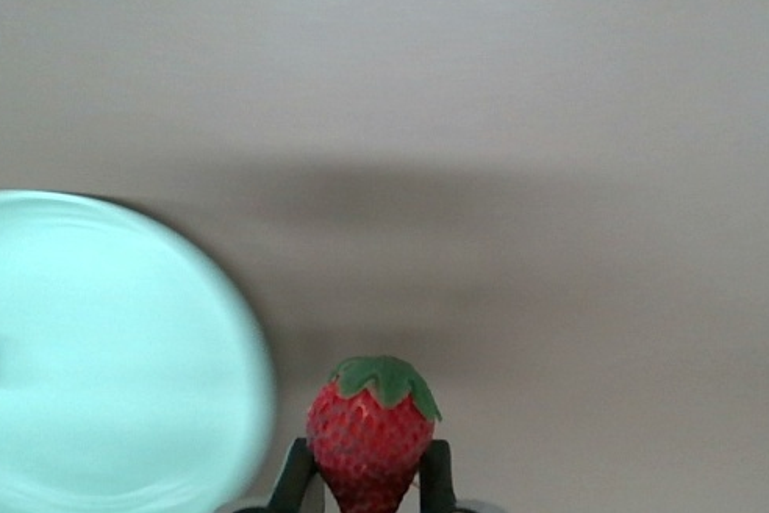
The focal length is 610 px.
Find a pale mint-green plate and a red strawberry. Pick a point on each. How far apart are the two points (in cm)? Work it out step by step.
Pale mint-green plate: pixel (114, 404), depth ≈ 32.0 cm
Red strawberry: pixel (372, 418), depth ≈ 14.0 cm
Offset across the image ≈ 15.4 cm
Depth offset = 32.0 - 14.0 = 18.0 cm
Straight-line distance = √(offset across the image² + depth offset²) = √(15.4² + 18.0²) = 23.7 cm
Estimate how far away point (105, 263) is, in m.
0.30
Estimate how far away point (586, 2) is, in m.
0.28
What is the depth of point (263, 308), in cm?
31.3
